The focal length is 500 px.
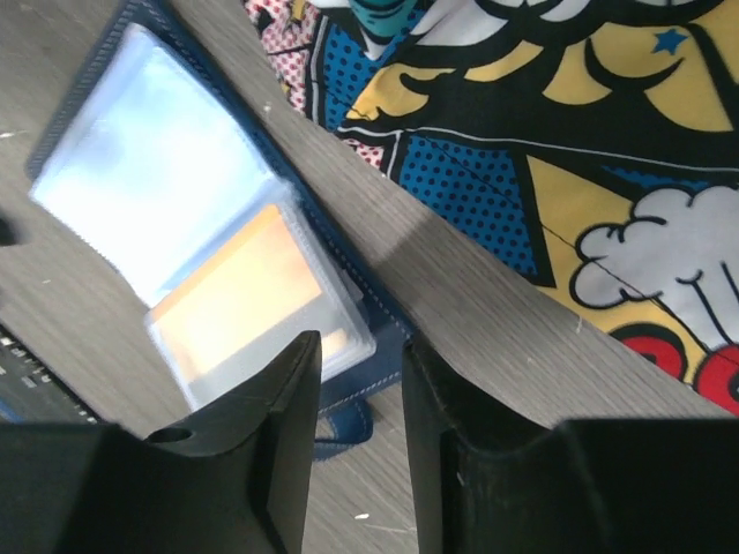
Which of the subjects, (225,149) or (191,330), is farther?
(191,330)

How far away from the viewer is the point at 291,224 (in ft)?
0.54

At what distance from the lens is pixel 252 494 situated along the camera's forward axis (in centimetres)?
6.1

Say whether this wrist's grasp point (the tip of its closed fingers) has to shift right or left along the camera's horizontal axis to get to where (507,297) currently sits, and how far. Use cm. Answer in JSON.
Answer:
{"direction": "right", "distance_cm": 4.8}

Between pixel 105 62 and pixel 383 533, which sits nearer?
pixel 105 62

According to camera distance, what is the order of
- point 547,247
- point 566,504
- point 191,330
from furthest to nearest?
point 191,330, point 547,247, point 566,504

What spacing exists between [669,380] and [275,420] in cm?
13.1

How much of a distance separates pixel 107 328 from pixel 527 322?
0.651ft

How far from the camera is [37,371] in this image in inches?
11.22

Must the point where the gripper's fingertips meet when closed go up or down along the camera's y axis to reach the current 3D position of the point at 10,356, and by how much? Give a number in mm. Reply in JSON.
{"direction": "down", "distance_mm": 26}

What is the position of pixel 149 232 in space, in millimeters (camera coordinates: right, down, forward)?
(-86, -17, 194)

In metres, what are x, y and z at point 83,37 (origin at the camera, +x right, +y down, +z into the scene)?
(-0.103, -0.086, 0.179)

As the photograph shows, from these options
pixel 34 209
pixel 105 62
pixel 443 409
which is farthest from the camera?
pixel 34 209

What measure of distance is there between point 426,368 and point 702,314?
0.09 m

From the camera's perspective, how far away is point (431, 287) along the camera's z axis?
0.17 m

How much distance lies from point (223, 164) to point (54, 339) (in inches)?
6.67

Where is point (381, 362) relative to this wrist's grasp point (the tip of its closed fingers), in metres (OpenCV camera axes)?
(0.008, 0.012, 0.036)

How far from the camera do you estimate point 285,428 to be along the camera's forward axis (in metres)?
0.08

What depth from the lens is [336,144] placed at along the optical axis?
6.35 inches

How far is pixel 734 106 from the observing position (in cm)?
11.6

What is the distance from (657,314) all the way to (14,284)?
0.29 m

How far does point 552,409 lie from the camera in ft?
0.57

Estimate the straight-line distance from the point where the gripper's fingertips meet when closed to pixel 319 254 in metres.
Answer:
0.03

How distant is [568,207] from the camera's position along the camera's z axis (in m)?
0.14

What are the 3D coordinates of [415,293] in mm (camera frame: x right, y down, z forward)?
(16, 6, 174)

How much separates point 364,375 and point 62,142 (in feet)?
0.47

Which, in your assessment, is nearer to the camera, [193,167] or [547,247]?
[547,247]
